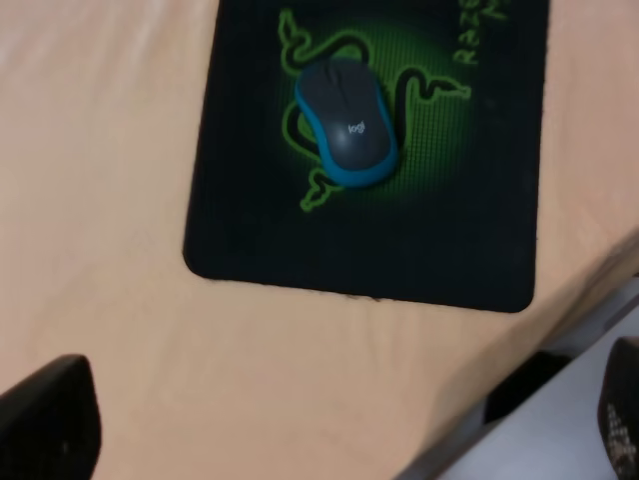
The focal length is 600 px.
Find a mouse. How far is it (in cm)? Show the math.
Location: (337, 94)
Edge pixels: (324, 60), (374, 183)
Size in the image = sqrt((374 - 324)^2 + (183 - 60)^2) = 133 px
Real size ≈ 9.3 cm
Depth = focal length * real size / size in the image = 600 * 9.3 / 133 = 42.0 cm
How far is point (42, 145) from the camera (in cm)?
42.8
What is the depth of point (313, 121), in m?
0.411
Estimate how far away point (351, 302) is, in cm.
41.9
